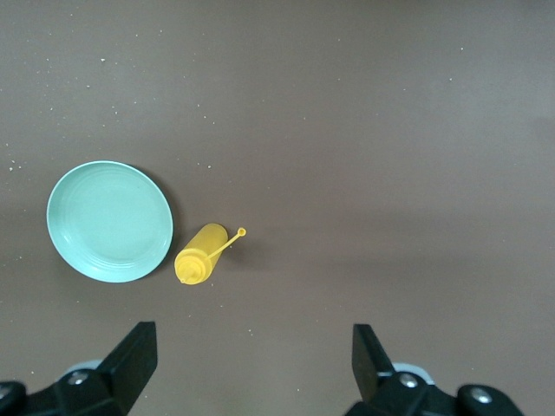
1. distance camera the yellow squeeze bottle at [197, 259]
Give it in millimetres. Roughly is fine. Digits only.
409
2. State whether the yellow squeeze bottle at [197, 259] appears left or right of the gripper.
left
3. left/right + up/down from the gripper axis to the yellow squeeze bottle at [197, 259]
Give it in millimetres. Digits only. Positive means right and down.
-87, 30
